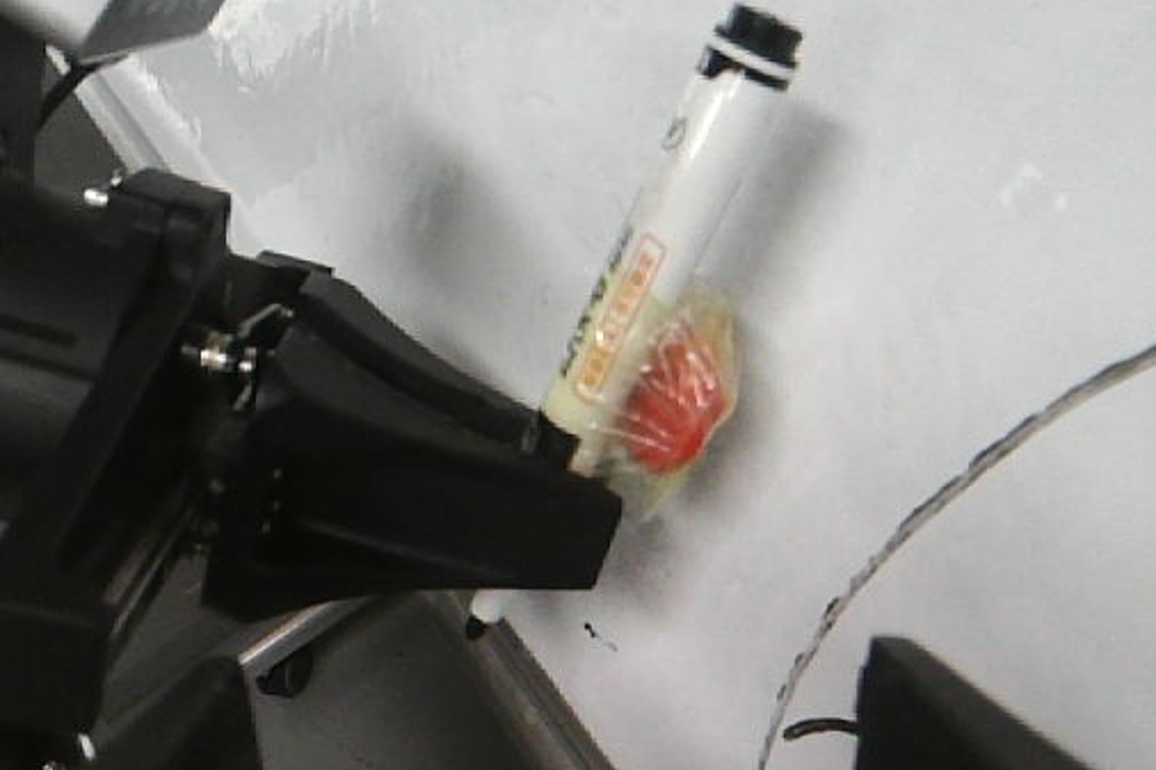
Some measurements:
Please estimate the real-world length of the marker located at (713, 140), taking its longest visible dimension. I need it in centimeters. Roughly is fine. 9
